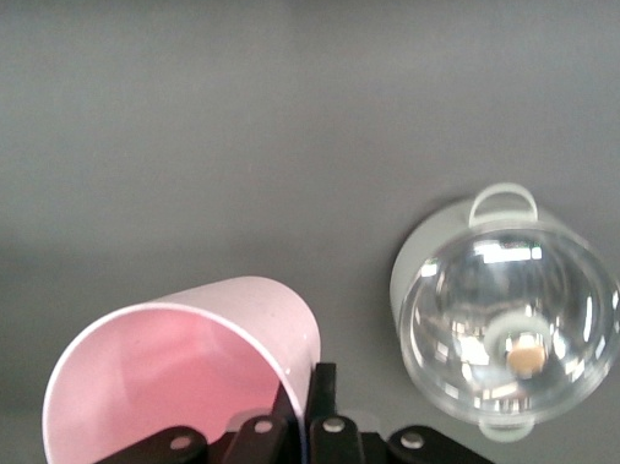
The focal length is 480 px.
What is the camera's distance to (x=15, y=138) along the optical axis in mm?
643

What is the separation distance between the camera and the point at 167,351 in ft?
0.630

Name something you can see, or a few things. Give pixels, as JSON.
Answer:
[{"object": "glass lid", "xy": [507, 325]}]

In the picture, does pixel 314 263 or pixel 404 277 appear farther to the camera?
pixel 314 263

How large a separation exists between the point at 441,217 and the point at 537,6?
0.268m

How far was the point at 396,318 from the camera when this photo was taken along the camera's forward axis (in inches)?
22.16

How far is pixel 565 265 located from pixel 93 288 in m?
0.627

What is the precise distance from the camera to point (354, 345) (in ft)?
2.221

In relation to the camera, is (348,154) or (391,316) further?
(391,316)

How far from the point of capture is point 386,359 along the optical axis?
26.71 inches

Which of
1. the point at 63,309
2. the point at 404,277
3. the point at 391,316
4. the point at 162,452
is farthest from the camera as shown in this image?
the point at 63,309

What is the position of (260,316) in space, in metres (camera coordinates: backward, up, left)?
(-0.147, -0.026, 0.015)

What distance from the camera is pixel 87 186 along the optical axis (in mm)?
651

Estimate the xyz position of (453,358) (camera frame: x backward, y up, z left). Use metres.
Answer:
(-0.583, -0.157, -0.180)

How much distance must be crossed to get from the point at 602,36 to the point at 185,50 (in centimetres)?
49.9

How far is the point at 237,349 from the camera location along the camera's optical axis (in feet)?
0.716

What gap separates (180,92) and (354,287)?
341 millimetres

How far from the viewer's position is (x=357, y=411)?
2.321 ft
